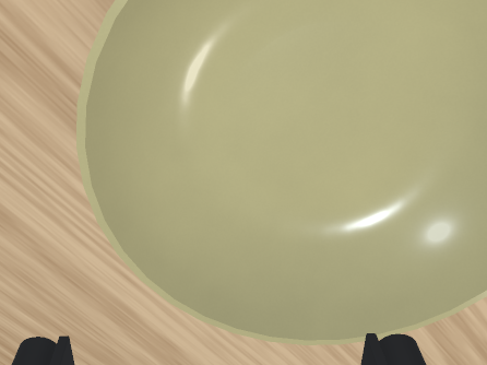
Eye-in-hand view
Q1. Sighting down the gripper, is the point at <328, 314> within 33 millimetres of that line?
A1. no

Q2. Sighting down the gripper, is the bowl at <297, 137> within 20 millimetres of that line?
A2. no

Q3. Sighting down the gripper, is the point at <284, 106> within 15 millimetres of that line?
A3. no

